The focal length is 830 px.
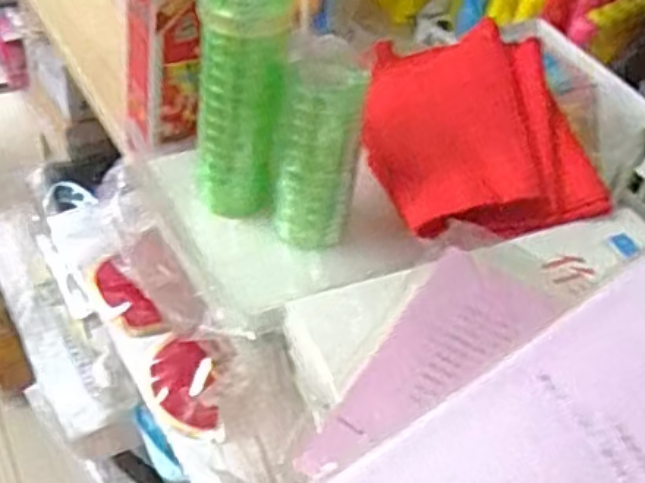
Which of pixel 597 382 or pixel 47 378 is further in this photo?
pixel 47 378

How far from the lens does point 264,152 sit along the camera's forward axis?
556 millimetres

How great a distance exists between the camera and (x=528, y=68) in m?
0.64

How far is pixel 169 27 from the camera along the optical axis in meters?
0.59

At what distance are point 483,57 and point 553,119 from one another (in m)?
0.09

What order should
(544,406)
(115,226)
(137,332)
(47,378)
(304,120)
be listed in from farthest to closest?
(47,378) > (115,226) > (137,332) > (304,120) > (544,406)

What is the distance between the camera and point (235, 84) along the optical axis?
52.1 cm

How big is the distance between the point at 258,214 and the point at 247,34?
14.9cm

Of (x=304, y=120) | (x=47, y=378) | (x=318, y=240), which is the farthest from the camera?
(x=47, y=378)

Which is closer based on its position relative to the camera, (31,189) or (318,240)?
(318,240)

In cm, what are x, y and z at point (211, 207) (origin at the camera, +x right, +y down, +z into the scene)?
(-8.0, -2.5, 60.0)

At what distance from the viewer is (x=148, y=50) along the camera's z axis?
60.2cm

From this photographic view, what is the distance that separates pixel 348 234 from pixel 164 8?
20.5 cm

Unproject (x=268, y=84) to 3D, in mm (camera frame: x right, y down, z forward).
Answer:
(-34, -101, 530)

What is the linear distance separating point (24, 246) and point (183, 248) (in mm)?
607

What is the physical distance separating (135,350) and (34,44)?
0.47 metres

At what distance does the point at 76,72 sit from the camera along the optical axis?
95.3 centimetres

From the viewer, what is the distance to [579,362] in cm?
29.3

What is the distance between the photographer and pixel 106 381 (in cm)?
100.3

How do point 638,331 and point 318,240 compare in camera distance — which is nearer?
point 638,331

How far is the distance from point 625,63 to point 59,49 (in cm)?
61.0

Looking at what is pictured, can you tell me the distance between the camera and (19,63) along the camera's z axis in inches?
45.12

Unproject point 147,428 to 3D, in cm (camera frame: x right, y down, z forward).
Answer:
(-15.9, 16.9, 74.7)
